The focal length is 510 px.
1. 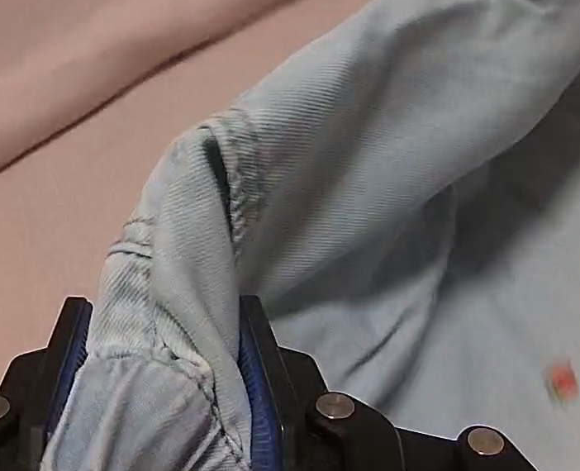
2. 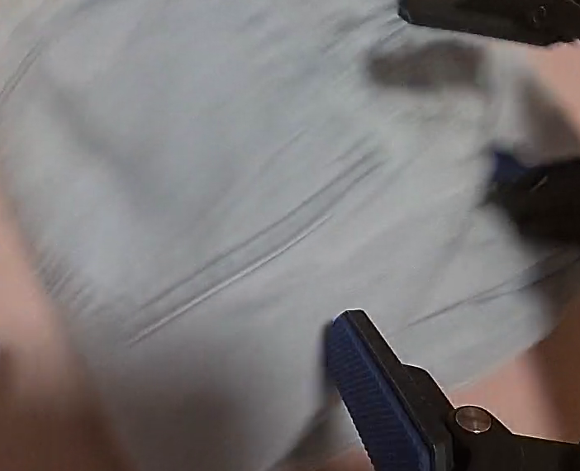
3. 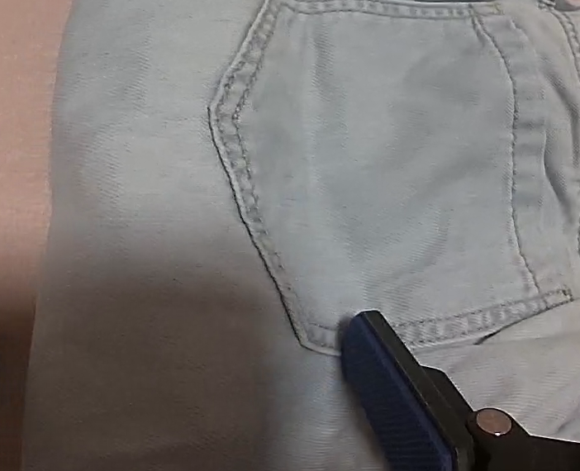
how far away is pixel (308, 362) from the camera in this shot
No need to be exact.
4 inches
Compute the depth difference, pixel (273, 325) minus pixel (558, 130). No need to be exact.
-2 inches
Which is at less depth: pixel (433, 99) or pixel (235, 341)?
pixel (235, 341)
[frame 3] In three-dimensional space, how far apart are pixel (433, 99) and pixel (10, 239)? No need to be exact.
5 inches
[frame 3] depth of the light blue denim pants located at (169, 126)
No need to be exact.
4 inches
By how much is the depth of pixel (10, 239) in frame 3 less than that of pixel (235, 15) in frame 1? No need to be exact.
16 inches
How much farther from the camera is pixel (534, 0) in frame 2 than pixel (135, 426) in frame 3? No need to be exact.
3 inches
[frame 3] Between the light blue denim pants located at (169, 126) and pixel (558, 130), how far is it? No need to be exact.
5 inches
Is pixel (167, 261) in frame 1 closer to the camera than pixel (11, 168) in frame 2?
yes
